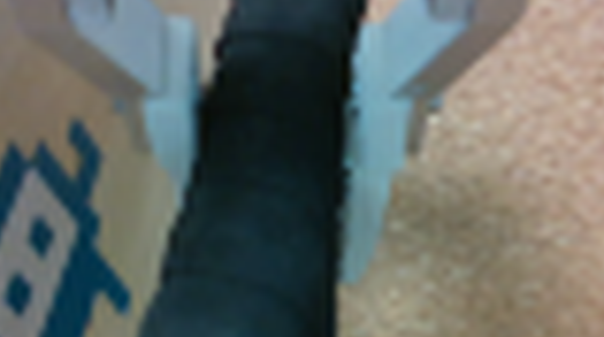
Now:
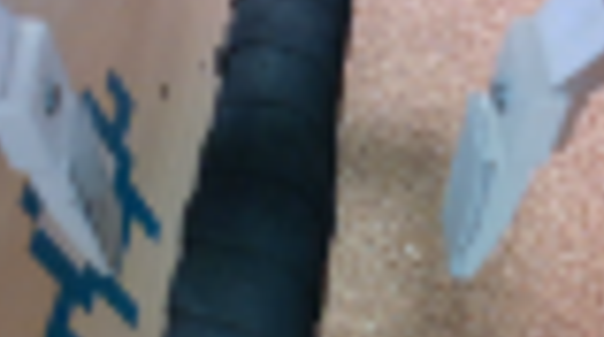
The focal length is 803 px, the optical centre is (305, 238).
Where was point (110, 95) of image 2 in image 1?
moved
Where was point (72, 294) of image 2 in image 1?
moved
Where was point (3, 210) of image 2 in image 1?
out of view
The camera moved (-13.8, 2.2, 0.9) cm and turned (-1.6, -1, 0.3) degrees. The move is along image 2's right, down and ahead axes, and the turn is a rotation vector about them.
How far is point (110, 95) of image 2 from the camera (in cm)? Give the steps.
In image 1: it moved, so can't triangulate
Depth ≈ 23.7 cm
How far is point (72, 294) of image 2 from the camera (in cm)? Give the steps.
In image 1: it moved, so can't triangulate
Depth ≈ 21.2 cm
